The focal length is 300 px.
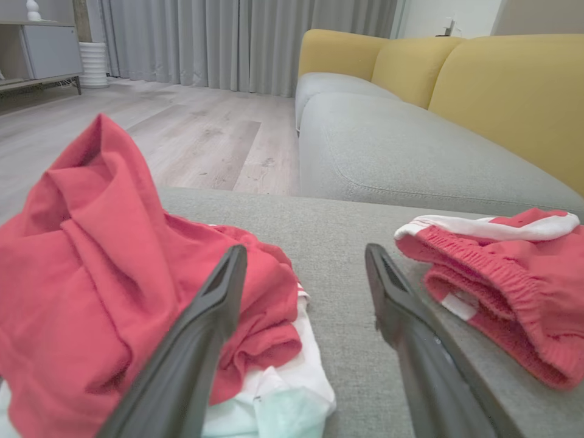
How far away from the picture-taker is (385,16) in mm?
3087

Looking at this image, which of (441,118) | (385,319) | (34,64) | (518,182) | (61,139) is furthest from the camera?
(34,64)

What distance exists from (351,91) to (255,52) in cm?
219.5

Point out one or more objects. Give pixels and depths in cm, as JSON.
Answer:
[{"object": "grey seat", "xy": [402, 157], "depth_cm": 58.5}, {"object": "crumpled garment", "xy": [98, 261], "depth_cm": 14.6}, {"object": "yellow sofa", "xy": [554, 103], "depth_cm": 72.7}]

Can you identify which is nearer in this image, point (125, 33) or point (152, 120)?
point (152, 120)

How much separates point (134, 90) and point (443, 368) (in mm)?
3342

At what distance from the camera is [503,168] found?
593 mm

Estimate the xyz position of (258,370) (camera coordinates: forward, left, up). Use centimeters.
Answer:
(14.4, 1.7, -7.5)

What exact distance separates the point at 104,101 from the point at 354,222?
103.38 inches

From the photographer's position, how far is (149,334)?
110 millimetres

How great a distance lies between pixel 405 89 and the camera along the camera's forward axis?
1.701 meters

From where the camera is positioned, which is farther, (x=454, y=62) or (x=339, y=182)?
(x=454, y=62)

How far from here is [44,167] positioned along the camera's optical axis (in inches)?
48.24

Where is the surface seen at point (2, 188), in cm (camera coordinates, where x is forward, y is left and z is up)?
(104.8, 101.5, 10.8)

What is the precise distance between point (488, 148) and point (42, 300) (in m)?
0.867

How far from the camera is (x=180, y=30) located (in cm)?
315.6

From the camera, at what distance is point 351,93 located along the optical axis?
4.520ft

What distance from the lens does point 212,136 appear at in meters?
1.810
